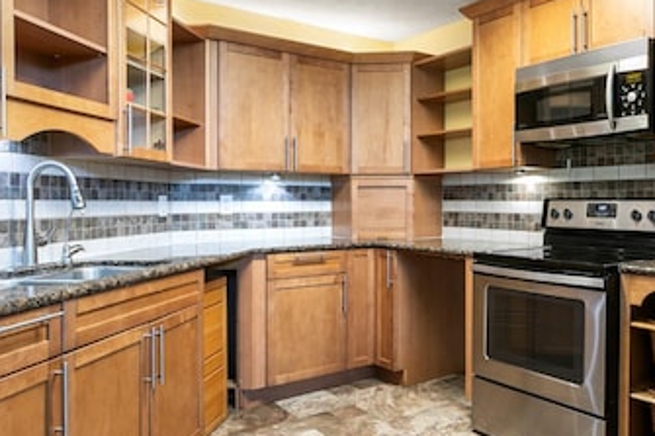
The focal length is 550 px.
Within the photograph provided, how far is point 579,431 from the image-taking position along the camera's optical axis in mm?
2281

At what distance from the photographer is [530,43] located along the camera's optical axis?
2.96m

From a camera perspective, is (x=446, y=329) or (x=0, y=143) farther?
(x=446, y=329)

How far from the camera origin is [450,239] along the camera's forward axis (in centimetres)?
389

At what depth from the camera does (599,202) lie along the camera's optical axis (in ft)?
9.21

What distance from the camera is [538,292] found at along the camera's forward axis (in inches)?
96.6

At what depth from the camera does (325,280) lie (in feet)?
11.9

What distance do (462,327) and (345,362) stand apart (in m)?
0.89

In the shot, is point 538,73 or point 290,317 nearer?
point 538,73

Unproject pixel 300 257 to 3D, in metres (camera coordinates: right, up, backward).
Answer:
(-0.15, -0.24, -3.52)

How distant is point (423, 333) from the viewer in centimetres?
369

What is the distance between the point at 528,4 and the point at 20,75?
253cm

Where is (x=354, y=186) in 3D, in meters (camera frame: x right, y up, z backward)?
(0.22, 0.23, -4.01)

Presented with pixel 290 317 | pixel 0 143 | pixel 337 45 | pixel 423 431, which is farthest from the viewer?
pixel 337 45

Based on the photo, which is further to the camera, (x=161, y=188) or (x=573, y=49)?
(x=161, y=188)

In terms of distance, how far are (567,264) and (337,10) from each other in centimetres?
248

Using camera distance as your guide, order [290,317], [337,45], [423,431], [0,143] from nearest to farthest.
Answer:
[0,143]
[423,431]
[290,317]
[337,45]

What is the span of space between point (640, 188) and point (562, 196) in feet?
1.67

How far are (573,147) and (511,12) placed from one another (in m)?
0.88

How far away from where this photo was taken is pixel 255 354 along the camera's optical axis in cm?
342

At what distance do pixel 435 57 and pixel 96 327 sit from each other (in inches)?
109

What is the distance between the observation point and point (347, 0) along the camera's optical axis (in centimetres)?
365

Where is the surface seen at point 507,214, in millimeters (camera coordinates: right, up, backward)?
(1235, 29, -3583)
